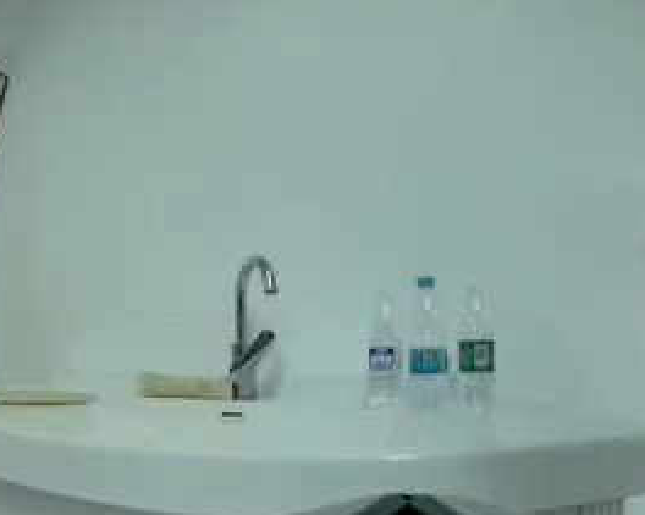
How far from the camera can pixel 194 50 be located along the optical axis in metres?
0.994

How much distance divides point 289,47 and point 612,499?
1097 millimetres

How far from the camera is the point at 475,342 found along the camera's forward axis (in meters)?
0.580

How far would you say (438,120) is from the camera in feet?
2.694

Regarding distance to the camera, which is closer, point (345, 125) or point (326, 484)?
point (326, 484)

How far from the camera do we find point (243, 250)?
0.815 m

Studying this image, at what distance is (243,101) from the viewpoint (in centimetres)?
91.5

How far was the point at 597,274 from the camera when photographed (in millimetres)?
683

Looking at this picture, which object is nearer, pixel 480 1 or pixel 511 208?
pixel 511 208

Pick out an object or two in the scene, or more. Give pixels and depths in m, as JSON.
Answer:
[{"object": "faucet", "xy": [243, 357], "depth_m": 0.661}]

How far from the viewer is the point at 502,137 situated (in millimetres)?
789

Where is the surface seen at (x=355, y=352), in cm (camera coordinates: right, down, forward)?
(6.3, 19.2, 72.6)

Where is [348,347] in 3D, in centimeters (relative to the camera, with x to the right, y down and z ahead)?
(4.9, 18.3, 73.1)

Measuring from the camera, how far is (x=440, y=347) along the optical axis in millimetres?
564

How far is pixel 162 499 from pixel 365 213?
65.2 centimetres

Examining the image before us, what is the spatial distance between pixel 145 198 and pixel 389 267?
0.609 m

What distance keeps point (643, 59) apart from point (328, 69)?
0.936m

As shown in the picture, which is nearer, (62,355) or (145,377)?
(145,377)
